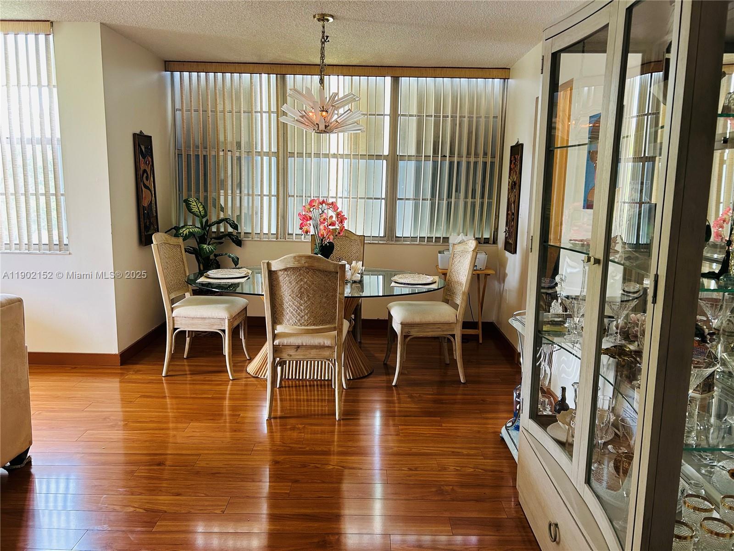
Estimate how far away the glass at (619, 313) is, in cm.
232.3
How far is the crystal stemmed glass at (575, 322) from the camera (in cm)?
223.8
